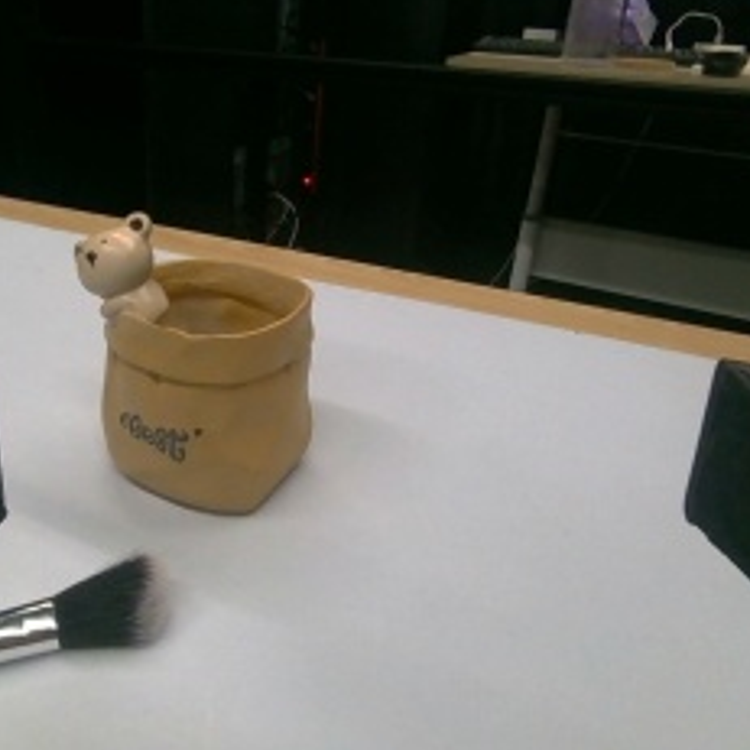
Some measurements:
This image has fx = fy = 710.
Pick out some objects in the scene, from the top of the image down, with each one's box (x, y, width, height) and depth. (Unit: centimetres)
black keyboard: [474, 36, 88, 22]; 136.5 cm
brown bear pot: [104, 260, 208, 253]; 24.4 cm

